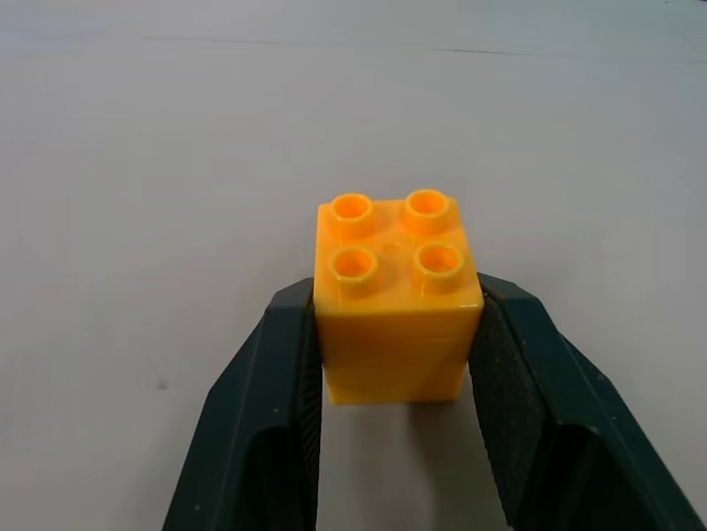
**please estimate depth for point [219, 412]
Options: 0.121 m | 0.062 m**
0.062 m

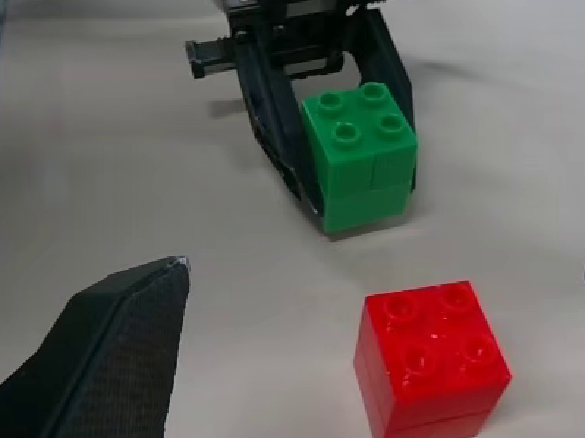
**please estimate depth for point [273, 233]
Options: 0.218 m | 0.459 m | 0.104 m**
0.218 m

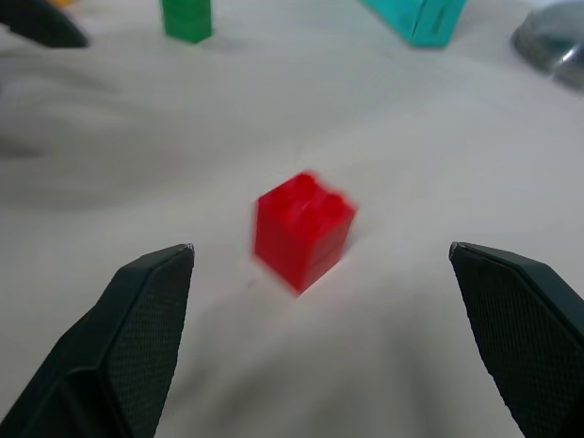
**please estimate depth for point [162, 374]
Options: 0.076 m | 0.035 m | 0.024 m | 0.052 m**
0.076 m

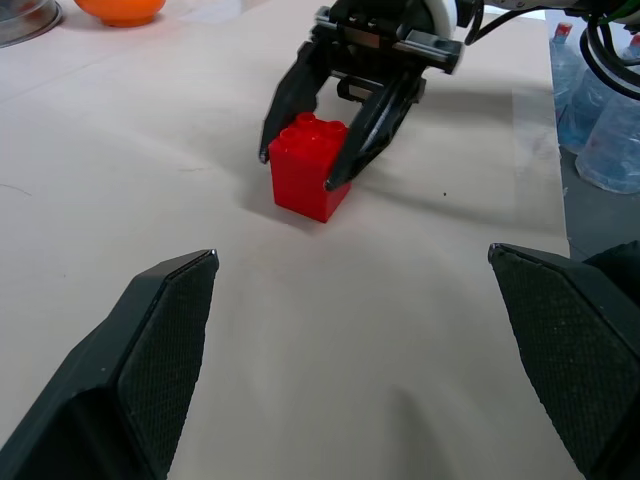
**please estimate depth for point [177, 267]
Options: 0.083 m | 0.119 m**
0.083 m

